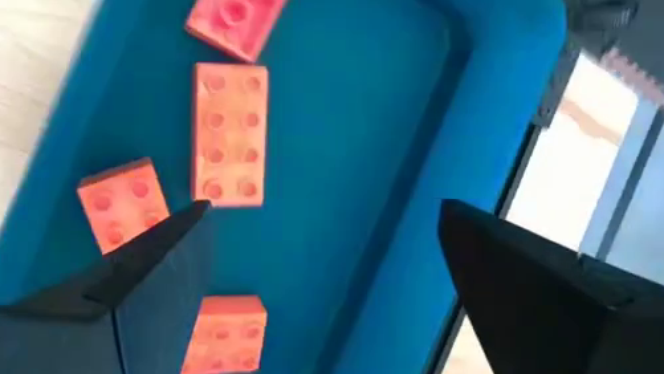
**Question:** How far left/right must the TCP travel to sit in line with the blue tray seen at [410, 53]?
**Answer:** Right: 2.3 inches

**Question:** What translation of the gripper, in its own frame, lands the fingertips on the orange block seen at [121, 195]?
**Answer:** Left: 3.0 inches; down: 1.0 inches; forward: 2.4 inches

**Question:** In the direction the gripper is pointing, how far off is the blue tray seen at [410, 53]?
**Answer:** About 5.7 inches

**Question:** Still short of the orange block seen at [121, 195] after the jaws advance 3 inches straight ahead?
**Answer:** No

